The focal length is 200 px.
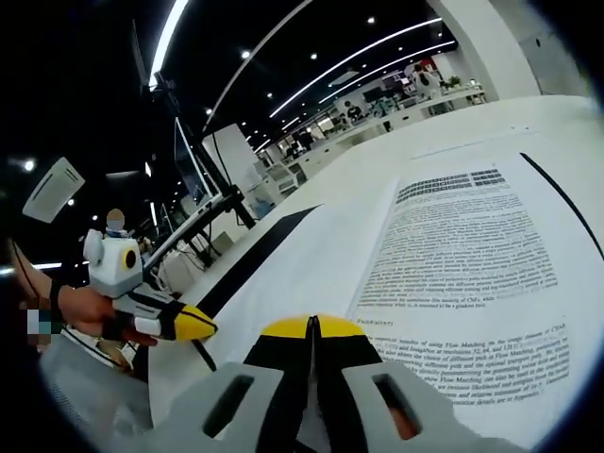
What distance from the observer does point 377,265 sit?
14.7cm

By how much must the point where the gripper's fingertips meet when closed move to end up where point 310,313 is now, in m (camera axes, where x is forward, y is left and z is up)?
(0.019, 0.004, -0.002)

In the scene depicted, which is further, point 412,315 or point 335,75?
point 335,75

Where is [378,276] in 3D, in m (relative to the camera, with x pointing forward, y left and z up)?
(0.137, -0.050, -0.034)

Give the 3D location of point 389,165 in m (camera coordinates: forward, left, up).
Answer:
(0.381, -0.167, 0.137)

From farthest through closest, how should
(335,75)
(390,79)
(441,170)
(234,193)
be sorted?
(335,75), (390,79), (234,193), (441,170)

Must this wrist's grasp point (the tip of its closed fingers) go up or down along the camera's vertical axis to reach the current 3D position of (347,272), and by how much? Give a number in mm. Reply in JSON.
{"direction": "up", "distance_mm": 27}

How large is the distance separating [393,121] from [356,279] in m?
2.288

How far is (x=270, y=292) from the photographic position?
0.682 ft

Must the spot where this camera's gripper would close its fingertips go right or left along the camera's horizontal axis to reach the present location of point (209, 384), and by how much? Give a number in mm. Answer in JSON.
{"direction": "left", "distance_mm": 36}

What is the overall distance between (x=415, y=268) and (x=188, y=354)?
26.9 centimetres

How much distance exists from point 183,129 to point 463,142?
2.066 feet

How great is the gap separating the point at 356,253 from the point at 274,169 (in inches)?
130.78

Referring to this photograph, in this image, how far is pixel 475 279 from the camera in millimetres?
83

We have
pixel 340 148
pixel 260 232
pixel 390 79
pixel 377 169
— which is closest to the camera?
pixel 377 169

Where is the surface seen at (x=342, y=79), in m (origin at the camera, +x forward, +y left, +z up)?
(4.663, -0.973, 4.525)

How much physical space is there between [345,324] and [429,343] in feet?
0.152

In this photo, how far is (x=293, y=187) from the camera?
3.206 meters

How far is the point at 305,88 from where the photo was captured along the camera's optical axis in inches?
173.41

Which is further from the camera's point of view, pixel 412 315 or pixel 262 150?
pixel 262 150

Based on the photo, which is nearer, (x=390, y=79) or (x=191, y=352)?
(x=191, y=352)

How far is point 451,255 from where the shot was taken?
4.28 inches

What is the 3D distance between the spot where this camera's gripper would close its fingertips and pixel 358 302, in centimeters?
3.2

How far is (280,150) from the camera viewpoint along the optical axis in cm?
525.3

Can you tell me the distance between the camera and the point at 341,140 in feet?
8.180

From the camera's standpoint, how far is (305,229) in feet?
1.038

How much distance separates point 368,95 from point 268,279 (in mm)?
5882
